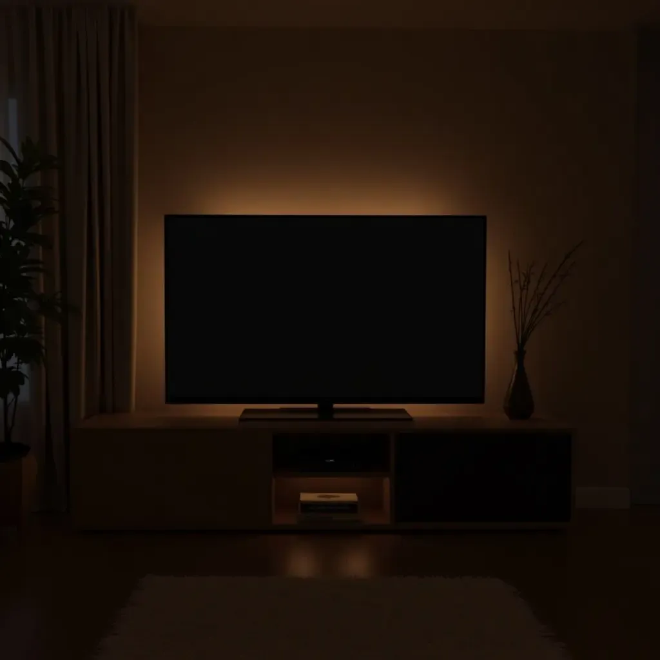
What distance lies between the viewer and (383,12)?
406 cm

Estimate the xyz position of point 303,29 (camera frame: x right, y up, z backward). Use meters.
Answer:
(-0.14, 1.58, -4.28)

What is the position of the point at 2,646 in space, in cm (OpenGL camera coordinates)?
(-101, -97, -249)

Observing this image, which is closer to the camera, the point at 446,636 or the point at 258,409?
the point at 446,636

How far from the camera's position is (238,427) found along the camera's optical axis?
378cm

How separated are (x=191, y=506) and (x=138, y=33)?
2.42 meters

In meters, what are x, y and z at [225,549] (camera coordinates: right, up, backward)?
(-0.46, -0.96, -3.55)

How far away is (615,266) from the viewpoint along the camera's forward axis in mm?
4328

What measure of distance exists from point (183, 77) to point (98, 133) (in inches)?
21.5

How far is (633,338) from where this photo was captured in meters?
4.38

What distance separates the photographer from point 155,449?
375 centimetres

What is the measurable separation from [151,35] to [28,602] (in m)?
2.88

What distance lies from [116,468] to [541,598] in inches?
77.4

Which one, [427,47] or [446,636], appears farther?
[427,47]

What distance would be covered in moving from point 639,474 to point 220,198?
8.90 ft

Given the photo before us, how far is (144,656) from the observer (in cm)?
240

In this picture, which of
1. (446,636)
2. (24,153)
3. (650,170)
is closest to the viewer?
(446,636)

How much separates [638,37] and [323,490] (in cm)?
292

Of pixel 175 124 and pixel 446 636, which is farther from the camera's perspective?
pixel 175 124

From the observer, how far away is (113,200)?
4156mm

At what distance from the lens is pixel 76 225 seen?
4.09 metres

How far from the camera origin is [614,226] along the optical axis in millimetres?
4324

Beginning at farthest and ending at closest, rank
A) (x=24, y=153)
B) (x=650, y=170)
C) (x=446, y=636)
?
(x=650, y=170) > (x=24, y=153) > (x=446, y=636)
